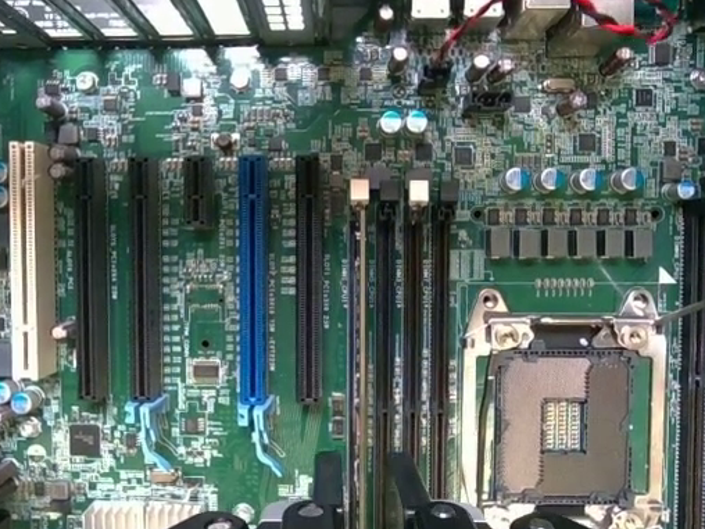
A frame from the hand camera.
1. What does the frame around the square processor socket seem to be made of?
Silvery metal
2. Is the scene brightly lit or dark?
Brightly lit
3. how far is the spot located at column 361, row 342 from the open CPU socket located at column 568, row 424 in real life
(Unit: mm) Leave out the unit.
84
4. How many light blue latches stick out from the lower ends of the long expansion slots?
Two
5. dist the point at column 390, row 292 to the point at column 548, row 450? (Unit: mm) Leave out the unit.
85
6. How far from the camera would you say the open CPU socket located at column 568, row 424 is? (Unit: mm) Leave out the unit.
210
